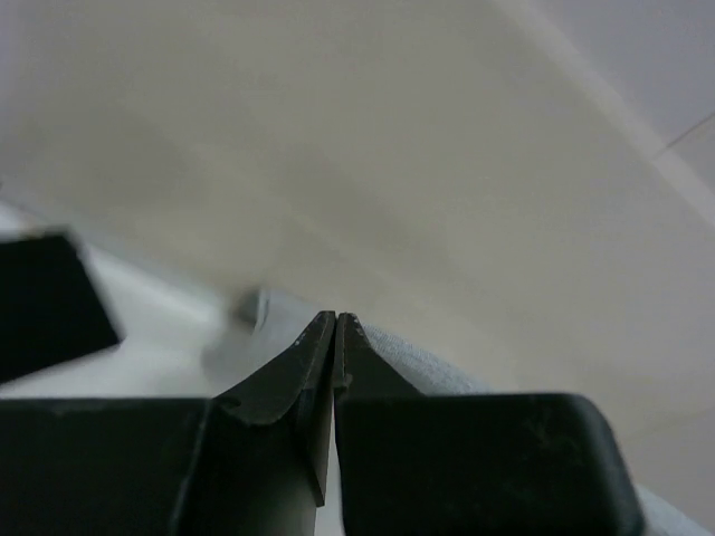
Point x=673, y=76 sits 41.7 cm from the camera.
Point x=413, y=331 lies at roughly 69.4 cm from the camera.
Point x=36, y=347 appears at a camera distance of 47.1 cm.
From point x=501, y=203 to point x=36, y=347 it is 54.8 cm.
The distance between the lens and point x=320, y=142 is 48.0 cm.
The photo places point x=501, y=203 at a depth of 51.3 cm.
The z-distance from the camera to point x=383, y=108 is 44.7 cm.
